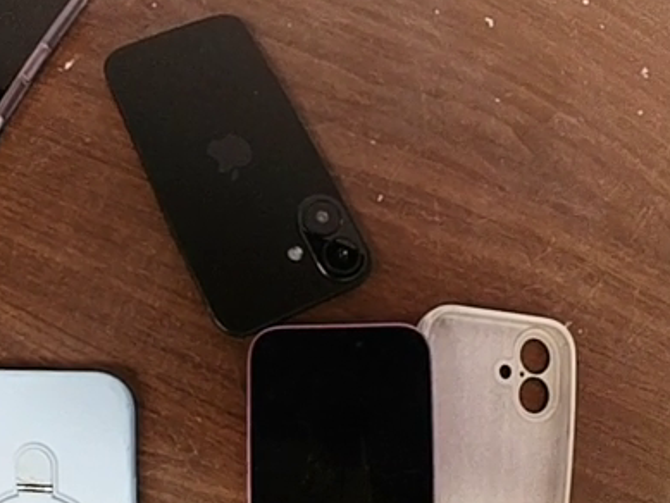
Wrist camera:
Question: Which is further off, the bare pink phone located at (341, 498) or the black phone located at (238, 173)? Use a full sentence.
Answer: Depth comparison of the bare pink phone located at (341, 498) and the black phone located at (238, 173): the farther is the black phone.

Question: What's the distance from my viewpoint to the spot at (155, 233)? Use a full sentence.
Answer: In camera coordinates, the spot at (155, 233) has a depth of 233 mm.

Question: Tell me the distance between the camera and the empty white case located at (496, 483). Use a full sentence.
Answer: The empty white case located at (496, 483) appears at a camera distance of 228 mm.

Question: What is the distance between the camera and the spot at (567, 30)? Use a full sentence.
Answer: Along the camera's viewing axis, the spot at (567, 30) is 323 mm out.

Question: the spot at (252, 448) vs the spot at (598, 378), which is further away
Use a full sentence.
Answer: Of the spot at (252, 448) and the spot at (598, 378), the one sitting further away is the spot at (598, 378).

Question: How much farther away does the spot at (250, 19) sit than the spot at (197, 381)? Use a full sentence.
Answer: Seen from the camera, the spot at (250, 19) lies further off than the spot at (197, 381) by about 56 mm.

